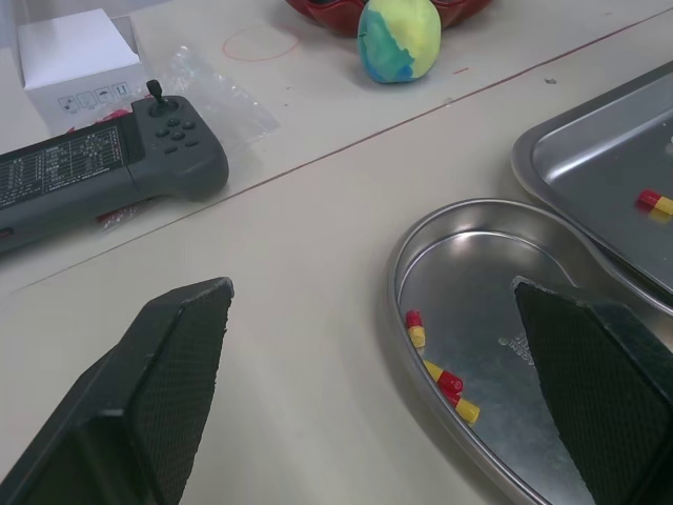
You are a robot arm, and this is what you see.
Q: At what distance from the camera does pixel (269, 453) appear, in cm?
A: That's 17.0 cm.
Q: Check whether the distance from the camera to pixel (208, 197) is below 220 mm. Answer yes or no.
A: No
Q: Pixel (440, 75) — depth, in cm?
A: Approximately 35.5 cm.
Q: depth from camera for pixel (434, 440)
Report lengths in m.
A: 0.170 m or so.
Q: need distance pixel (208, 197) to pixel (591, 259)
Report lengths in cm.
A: Approximately 23.1 cm.
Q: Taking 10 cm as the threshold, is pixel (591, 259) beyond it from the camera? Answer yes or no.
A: Yes
